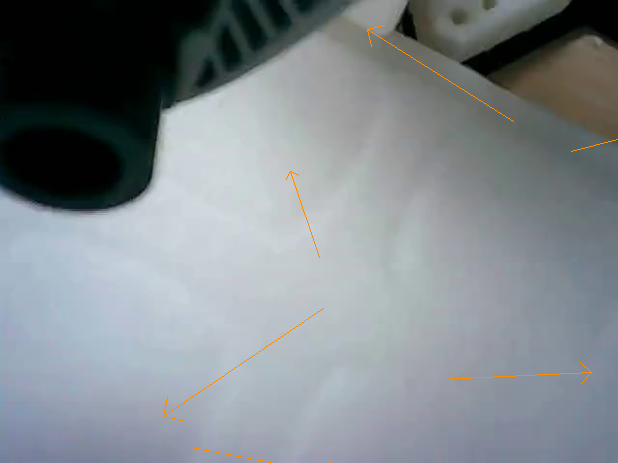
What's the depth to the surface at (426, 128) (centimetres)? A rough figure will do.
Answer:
20
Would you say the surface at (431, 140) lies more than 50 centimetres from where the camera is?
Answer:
Nope.
